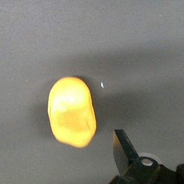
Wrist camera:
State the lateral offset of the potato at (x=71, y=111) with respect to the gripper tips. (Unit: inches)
0.5 in to the right

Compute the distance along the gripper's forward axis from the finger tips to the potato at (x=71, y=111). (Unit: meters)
0.088 m

